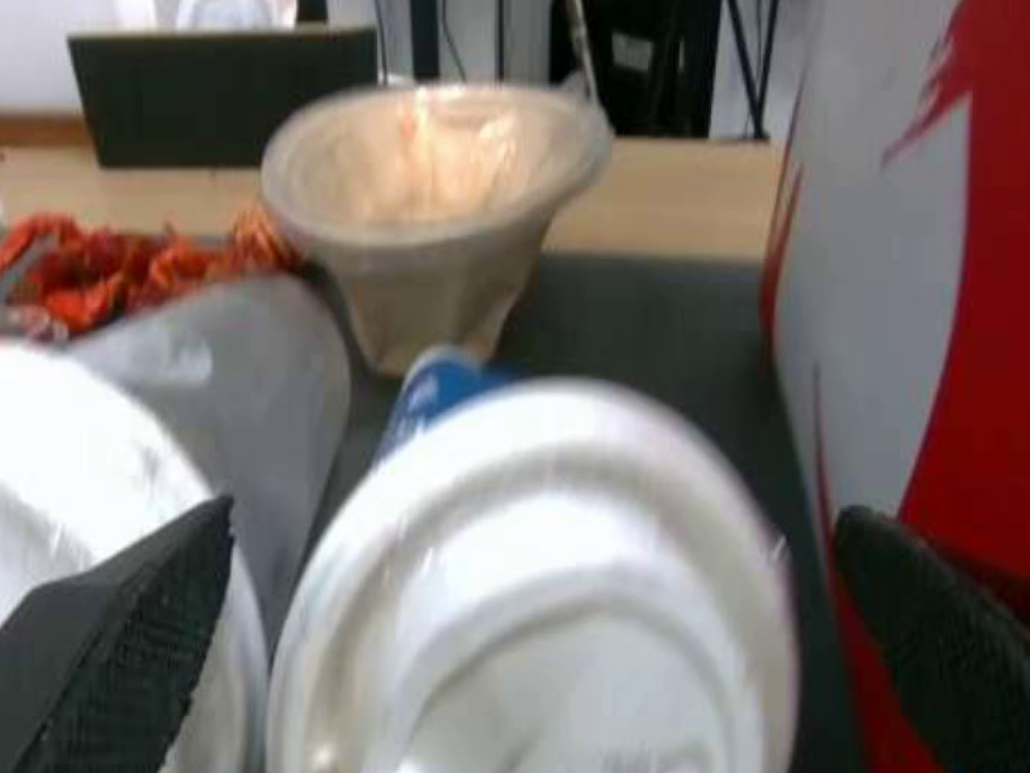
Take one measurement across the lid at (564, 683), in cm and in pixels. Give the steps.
Physical size ≈ 9.0 cm
Endpoints: (272, 683), (797, 683)
Size in pixels = 797 - 272 = 525 px
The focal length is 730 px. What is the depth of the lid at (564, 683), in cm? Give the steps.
Depth = focal length · physical size / size in pixels = 730 · 9.0 / 525 = 12.5 cm
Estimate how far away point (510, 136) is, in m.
0.410
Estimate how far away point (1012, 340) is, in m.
0.112
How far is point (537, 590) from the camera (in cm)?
11.0
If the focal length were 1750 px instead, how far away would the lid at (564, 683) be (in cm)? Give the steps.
Depth = focal length · physical size / size in pixels = 1750 · 9.0 / 525 = 30.0 cm
